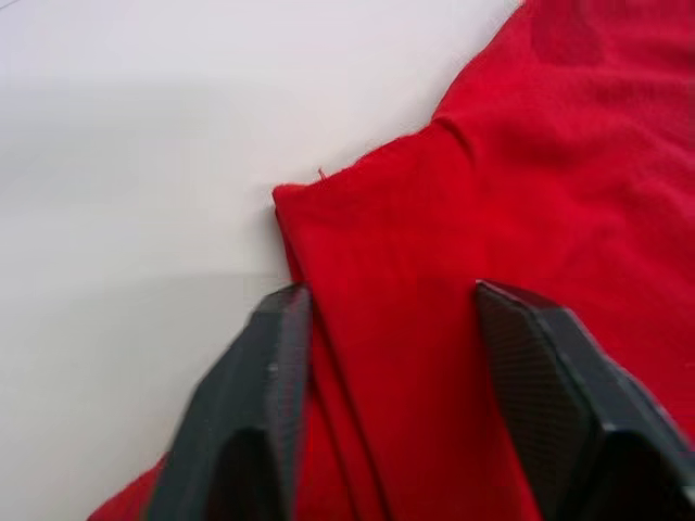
The photo places point column 442, row 417 at a depth of 3.4in.
Looking at point column 651, row 77 and point column 602, row 363, the one further back is point column 651, row 77.
The distance of point column 651, row 77 from point column 442, row 417 is about 5.0in.
Looking at point column 670, row 320 and point column 414, row 500, what sits nearer the lens is point column 414, row 500.
The z-distance from the camera to point column 348, row 318 is 3.6in.
The straight-line distance between point column 670, row 320 and point column 332, row 246 is 3.4in.
The z-distance from the camera to point column 332, row 246 is 3.8in.
Going straight from point column 414, row 500 to point column 602, row 363 covers 1.7in.
